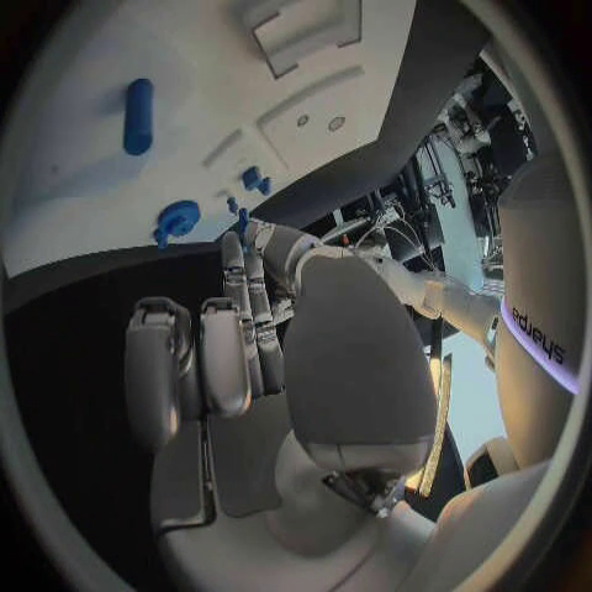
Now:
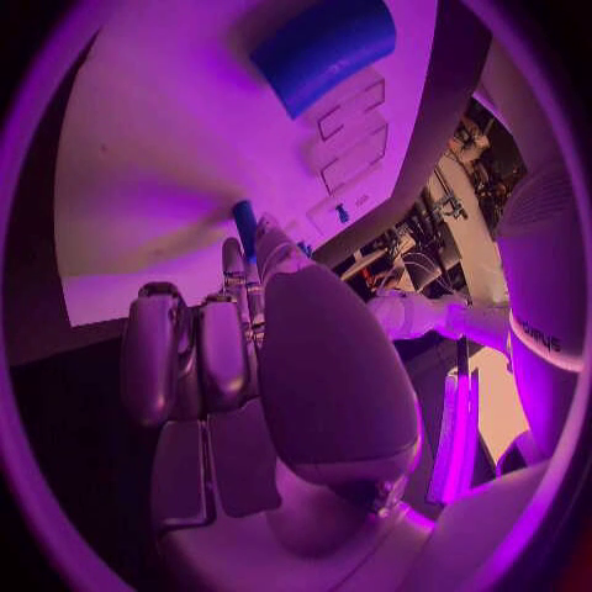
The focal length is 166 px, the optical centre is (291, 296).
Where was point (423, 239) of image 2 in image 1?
[409, 210]
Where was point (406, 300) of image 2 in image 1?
[381, 265]
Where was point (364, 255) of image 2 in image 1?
[345, 220]
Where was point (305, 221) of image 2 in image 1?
[254, 134]
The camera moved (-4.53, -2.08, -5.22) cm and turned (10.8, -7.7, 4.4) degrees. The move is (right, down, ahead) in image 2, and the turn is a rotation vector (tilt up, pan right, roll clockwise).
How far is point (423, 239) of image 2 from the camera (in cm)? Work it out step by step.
Match in image 1: (409, 210)
Lens distortion: too large to triangulate
Estimated depth ≈ 56.8 cm
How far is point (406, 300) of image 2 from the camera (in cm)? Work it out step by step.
Match in image 1: (381, 265)
Lens distortion: too large to triangulate
Estimated depth ≈ 40.1 cm
